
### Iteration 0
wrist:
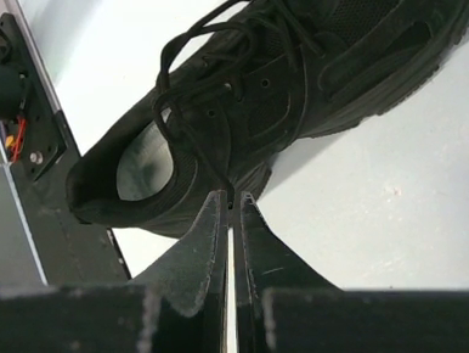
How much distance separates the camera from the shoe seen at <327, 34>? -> 22.7 cm
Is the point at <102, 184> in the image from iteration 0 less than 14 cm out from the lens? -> No

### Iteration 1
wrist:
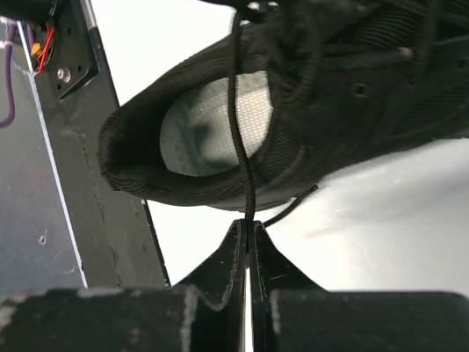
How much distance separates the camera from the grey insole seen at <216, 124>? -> 20.0 cm
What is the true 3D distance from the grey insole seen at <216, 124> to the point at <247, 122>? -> 2.4 cm
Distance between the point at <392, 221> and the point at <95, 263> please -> 29.8 cm
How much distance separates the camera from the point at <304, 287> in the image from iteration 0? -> 7.8 cm
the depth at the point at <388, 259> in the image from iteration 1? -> 20.0 cm
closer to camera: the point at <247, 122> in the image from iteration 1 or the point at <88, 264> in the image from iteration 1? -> The point at <247, 122> in the image from iteration 1
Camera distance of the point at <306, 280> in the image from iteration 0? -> 8.2 cm
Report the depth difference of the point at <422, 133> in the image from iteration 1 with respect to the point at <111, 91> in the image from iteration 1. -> -20.9 cm
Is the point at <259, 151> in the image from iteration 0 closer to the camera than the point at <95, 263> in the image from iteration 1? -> Yes
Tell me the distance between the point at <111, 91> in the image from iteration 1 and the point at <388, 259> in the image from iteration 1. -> 27.8 cm
